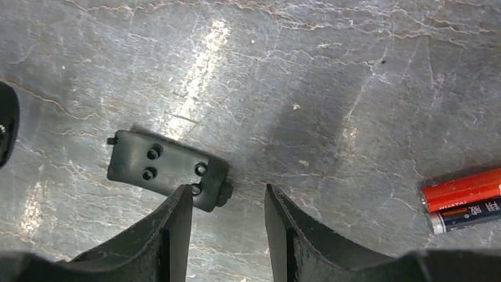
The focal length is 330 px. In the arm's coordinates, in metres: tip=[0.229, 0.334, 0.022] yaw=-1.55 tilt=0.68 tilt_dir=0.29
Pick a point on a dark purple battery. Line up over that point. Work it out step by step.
Dark purple battery: at (455, 218)
Where the gripper would land: (231, 186)
Error right in the image ~ 0.097 m
Error up in the image ~ -0.007 m
Image right, in the arm's axes = (cos(yaw), sin(yaw)) = (cos(-1.55), sin(-1.55)) = (0.021, -1.000)
Image up, in the arm's axes = (-sin(yaw), cos(yaw)) = (1.000, 0.021)
Move = error right * image right + error up * image up = 0.097 * (0.021, -1.000) + (-0.007) * (1.000, 0.021) = (-0.005, -0.097) m
New position = tip + move = (0.229, 0.334) + (-0.005, -0.097) = (0.224, 0.237) m
Length of the move = sqrt((-0.005)**2 + (-0.097)**2) = 0.097 m
Lined up before moving (within 0.02 m)? 0.097 >= 0.02, so no
